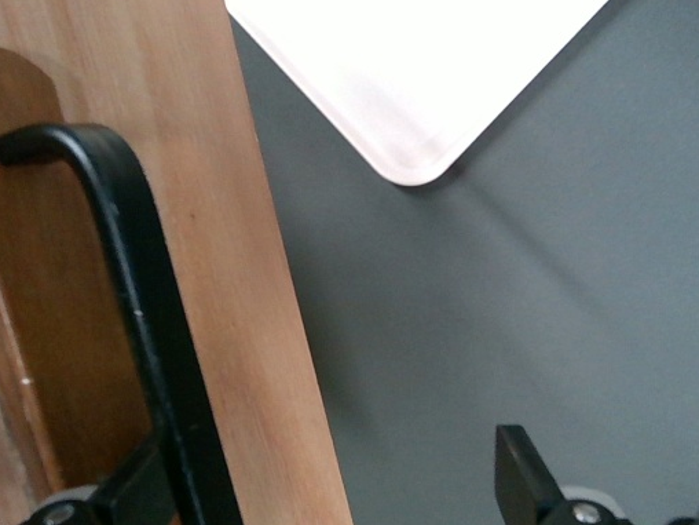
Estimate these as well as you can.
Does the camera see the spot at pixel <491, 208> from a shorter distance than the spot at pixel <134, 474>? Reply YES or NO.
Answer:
NO
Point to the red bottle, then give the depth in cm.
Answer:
Red bottle not visible
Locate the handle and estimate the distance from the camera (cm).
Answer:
<128, 237>, 11.5 centimeters
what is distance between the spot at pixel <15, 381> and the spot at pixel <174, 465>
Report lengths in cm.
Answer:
Approx. 4.2 centimeters
